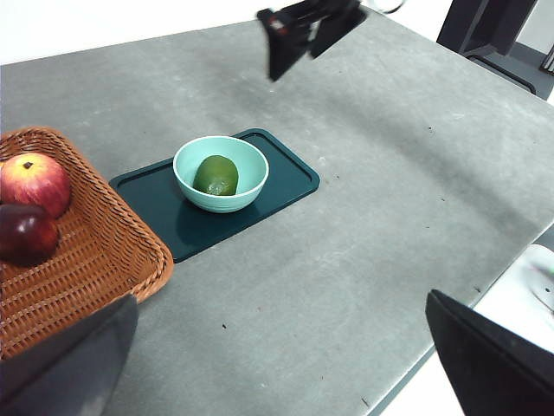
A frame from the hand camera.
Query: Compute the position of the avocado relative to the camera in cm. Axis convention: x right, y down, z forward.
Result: [-8.6, -3.9, 50.4]
